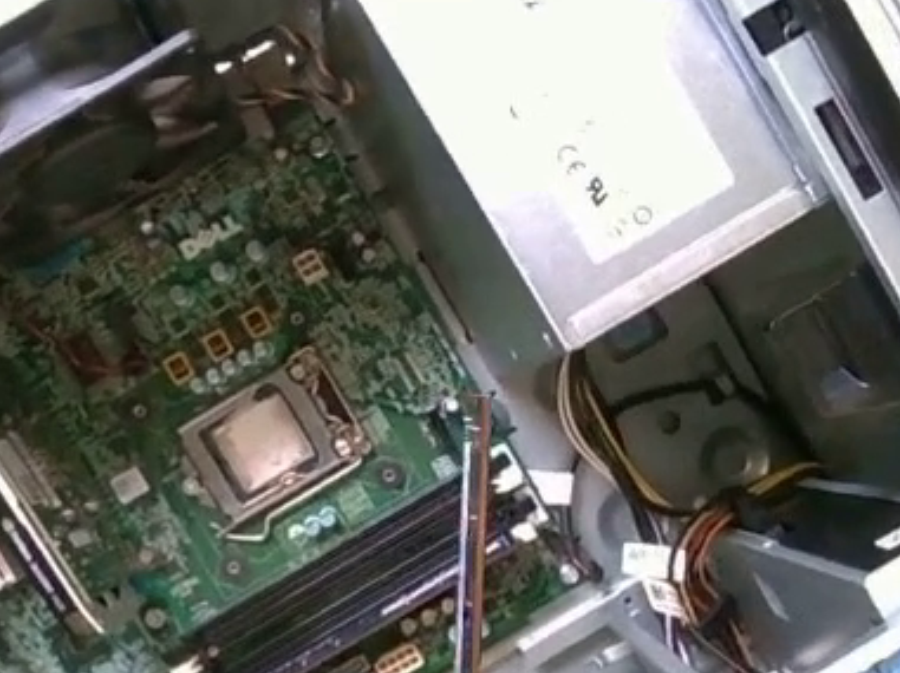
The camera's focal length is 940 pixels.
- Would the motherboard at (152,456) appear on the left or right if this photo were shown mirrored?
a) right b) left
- a
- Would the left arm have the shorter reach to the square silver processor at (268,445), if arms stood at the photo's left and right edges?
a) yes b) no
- a
